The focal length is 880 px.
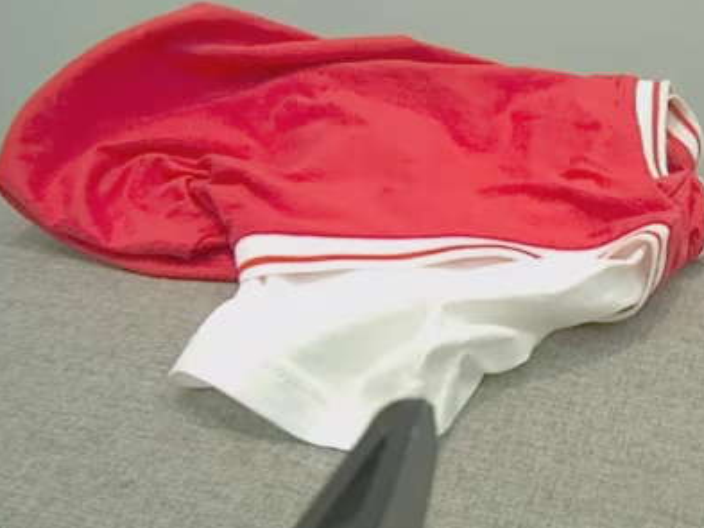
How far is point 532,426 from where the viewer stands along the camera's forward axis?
0.258 metres

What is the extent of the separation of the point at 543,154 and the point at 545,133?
1.3 cm

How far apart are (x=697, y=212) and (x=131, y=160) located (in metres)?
0.228

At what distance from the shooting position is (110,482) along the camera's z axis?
0.835 feet

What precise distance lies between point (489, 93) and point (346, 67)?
0.213ft

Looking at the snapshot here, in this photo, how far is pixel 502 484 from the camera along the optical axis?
0.239 m

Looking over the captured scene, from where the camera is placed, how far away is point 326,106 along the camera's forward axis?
0.402m

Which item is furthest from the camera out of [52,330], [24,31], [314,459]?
[24,31]

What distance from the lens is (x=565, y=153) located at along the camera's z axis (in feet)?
1.222

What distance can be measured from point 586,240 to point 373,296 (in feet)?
0.275

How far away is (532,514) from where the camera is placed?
0.229 meters

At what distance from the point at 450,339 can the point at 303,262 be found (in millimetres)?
77

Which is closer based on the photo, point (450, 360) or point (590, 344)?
point (450, 360)

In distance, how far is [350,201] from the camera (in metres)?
0.339

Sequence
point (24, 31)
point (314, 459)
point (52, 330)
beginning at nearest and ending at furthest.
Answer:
point (314, 459), point (52, 330), point (24, 31)

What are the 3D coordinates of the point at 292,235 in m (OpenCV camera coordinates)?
(-0.019, -0.010, 0.324)

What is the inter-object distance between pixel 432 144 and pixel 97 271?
140 millimetres

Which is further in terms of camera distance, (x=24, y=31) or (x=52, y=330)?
(x=24, y=31)

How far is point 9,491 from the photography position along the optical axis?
25.6cm

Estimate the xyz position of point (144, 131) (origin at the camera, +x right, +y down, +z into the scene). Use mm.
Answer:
(-82, -53, 404)

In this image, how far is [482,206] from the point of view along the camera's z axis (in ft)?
1.120

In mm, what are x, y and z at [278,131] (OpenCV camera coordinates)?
(-29, -56, 407)
